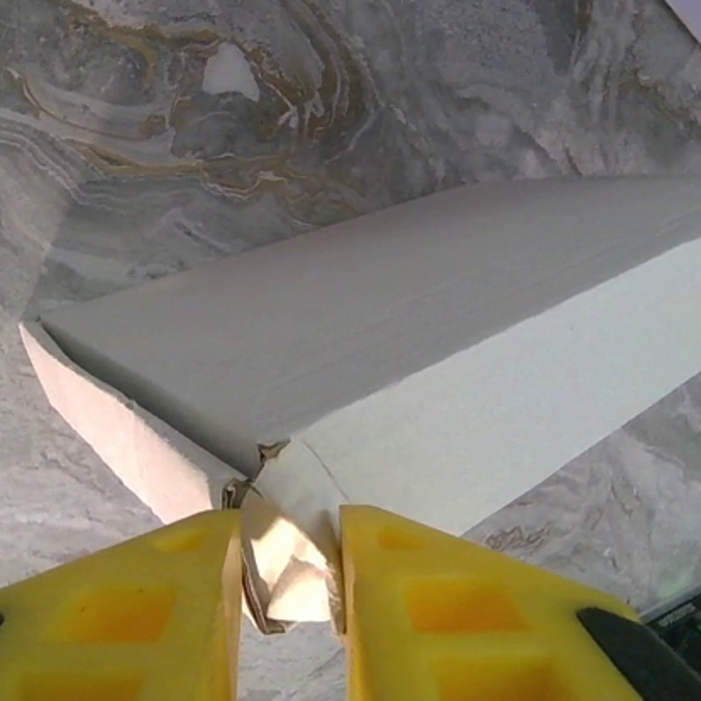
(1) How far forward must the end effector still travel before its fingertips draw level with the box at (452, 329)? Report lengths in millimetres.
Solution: About 41 mm.
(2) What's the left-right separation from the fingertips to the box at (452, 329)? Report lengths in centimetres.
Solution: 3.2 cm right or so.
